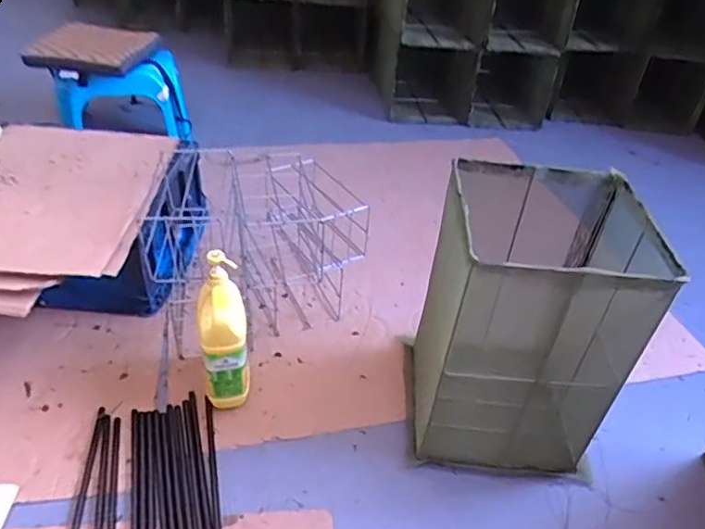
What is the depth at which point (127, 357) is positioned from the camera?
106.6 centimetres

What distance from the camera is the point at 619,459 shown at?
0.947m

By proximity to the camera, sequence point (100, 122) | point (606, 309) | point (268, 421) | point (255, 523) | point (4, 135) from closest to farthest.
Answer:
point (606, 309) < point (255, 523) < point (268, 421) < point (4, 135) < point (100, 122)

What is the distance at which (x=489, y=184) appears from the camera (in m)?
0.925

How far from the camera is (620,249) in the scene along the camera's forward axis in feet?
3.114

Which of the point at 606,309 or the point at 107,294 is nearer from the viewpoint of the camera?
the point at 606,309

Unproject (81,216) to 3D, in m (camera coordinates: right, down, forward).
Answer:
(-0.489, -0.085, 1.043)

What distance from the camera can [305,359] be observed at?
1.086m

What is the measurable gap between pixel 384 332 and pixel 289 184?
39.6cm

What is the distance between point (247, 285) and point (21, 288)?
423 millimetres

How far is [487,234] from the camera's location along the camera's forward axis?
105.5 cm

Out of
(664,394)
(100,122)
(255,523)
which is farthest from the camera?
(100,122)

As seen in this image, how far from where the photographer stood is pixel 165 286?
1.143 metres

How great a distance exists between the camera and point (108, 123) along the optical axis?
1926mm

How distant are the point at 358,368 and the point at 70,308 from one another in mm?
583

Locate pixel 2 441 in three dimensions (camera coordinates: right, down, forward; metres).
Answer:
(-0.555, 0.282, 0.902)

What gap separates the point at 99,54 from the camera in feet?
5.094

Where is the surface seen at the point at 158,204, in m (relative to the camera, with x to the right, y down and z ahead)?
(-0.381, -0.117, 1.139)

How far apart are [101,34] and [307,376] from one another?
1.096m

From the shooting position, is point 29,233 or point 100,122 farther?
point 100,122

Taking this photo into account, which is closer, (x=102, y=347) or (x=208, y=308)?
(x=208, y=308)

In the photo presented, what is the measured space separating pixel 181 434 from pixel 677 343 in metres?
1.004

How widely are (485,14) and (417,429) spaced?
1.354 metres
